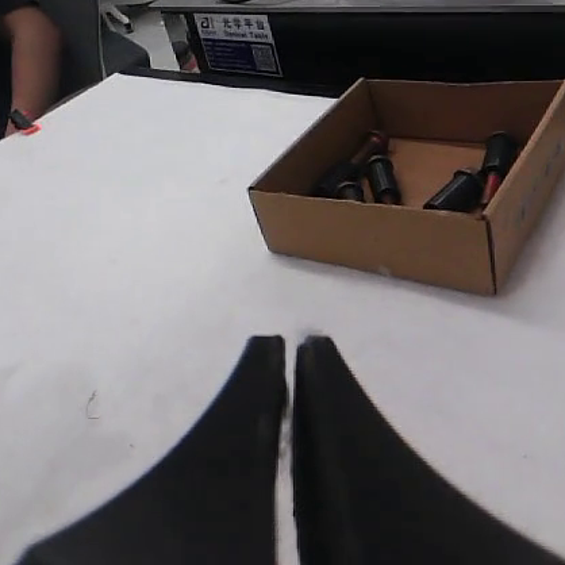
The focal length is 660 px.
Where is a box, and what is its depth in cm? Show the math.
Location: (380, 239)
Opposite edges: (250, 187), (556, 187)
Size in the image = 556 - 250 = 306 px
True size ~ 18.3 cm
Distance = focal length * true size / size in the image = 660 * 18.3 / 306 = 39.5 cm
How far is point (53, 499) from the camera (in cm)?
31.1
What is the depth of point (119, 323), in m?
0.405
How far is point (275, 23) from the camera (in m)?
0.683
